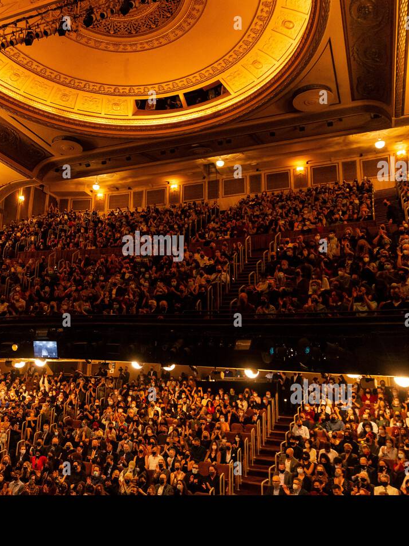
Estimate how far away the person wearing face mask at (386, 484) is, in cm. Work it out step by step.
Edge pixels: (373, 491), (399, 491)
Actual span ~ 34.3 cm
Span in pixels = 399 - 373 = 26 px
Focal length ~ 450 px
Depth = focal length * actual span / span in pixels = 450 * 34.3 / 26 = 593.7 cm
